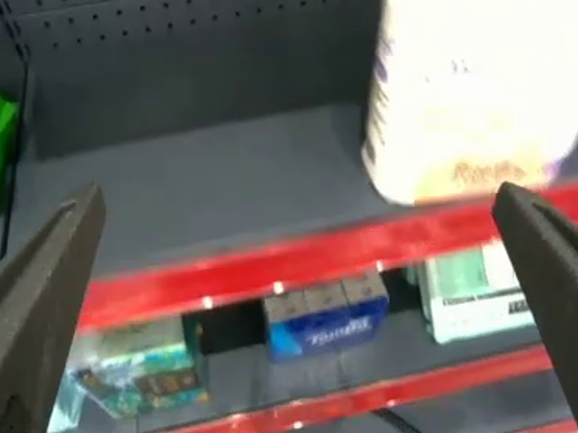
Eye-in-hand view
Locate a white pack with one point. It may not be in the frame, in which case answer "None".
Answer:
[499, 72]
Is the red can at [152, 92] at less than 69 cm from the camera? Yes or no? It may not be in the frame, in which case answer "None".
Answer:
None
